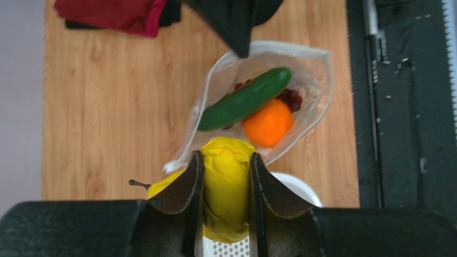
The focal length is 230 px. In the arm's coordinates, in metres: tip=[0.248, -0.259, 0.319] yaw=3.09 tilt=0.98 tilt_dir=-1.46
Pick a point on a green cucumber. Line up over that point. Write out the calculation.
Green cucumber: at (244, 99)
Where the gripper would land: (230, 160)
Gap right in the picture ≈ -0.021 m, after correcting for the viewing angle (in raw pixels, the point is right of the landing spot)
Gap up in the picture ≈ 0.074 m
Picture right, in the arm's axes = (cos(yaw), sin(yaw)) = (cos(3.09), sin(3.09)) = (-0.999, 0.052)
Picture up, in the arm's axes = (-sin(yaw), cos(yaw)) = (-0.052, -0.999)
Move = gap right × picture right + gap up × picture up = -0.021 × (-0.999, 0.052) + 0.074 × (-0.052, -0.999) = (0.017, -0.075) m
Target = tip + move = (0.248, -0.259) + (0.017, -0.075) = (0.265, -0.334) m
Distance to move = √(0.017² + (-0.075)²) = 0.077 m
Lined up before moving (within 0.02 m)? 0.077 ≥ 0.02, so no
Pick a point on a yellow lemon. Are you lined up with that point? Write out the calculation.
Yellow lemon: at (227, 176)
Where the gripper would land: (230, 160)
Gap right in the picture ≈ 0.005 m
Gap up in the picture ≈ -0.007 m
Picture right, in the arm's axes = (cos(yaw), sin(yaw)) = (cos(3.09), sin(3.09)) = (-0.999, 0.052)
Picture up, in the arm's axes = (-sin(yaw), cos(yaw)) = (-0.052, -0.999)
Move = gap right × picture right + gap up × picture up = 0.005 × (-0.999, 0.052) + (-0.007) × (-0.052, -0.999) = (-0.005, 0.007) m
Target = tip + move = (0.248, -0.259) + (-0.005, 0.007) = (0.243, -0.252) m
Distance to move = √((-0.005)² + 0.007²) = 0.009 m
Lined up (within 0.02 m)? 0.009 < 0.02, so yes
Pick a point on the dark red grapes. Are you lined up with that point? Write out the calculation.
Dark red grapes: at (292, 98)
Where the gripper would land: (230, 160)
Gap right in the picture ≈ 0.044 m
Gap up in the picture ≈ 0.088 m
Picture right, in the arm's axes = (cos(yaw), sin(yaw)) = (cos(3.09), sin(3.09)) = (-0.999, 0.052)
Picture up, in the arm's axes = (-sin(yaw), cos(yaw)) = (-0.052, -0.999)
Move = gap right × picture right + gap up × picture up = 0.044 × (-0.999, 0.052) + 0.088 × (-0.052, -0.999) = (-0.049, -0.086) m
Target = tip + move = (0.248, -0.259) + (-0.049, -0.086) = (0.199, -0.345) m
Distance to move = √((-0.049)² + (-0.086)²) = 0.099 m
Lined up (within 0.02 m)? 0.099 ≥ 0.02, so no
